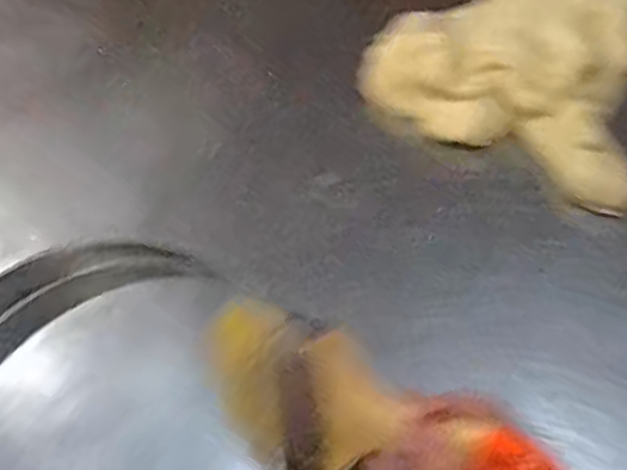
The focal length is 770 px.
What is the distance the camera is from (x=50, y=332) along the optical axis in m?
0.696

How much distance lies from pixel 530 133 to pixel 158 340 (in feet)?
1.242

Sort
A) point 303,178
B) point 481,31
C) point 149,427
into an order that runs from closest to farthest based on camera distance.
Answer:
1. point 149,427
2. point 481,31
3. point 303,178

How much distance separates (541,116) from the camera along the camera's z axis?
69.2 centimetres

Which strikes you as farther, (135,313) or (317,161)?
(317,161)

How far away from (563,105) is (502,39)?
0.085 meters

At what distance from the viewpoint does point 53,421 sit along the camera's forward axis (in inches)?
26.26

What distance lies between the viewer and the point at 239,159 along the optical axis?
2.650 feet

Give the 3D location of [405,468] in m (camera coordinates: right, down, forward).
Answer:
(0.051, 0.128, 0.425)

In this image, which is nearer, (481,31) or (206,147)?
(481,31)

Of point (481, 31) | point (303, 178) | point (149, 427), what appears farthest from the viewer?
point (303, 178)

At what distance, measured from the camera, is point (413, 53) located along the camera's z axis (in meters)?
0.718

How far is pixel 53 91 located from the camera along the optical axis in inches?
32.26

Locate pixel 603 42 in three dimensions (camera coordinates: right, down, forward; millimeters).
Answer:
(270, -180, 679)

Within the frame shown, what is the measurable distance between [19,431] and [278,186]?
312 mm

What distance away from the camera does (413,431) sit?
1.387 ft

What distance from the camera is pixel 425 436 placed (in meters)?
0.420

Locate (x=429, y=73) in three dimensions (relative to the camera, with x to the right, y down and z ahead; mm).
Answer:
(110, -154, 719)

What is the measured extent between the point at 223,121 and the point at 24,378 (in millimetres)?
304

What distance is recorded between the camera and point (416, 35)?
28.12 inches

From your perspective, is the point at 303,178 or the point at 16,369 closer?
the point at 16,369

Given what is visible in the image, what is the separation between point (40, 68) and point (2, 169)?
10.8cm

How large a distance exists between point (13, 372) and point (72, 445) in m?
0.082
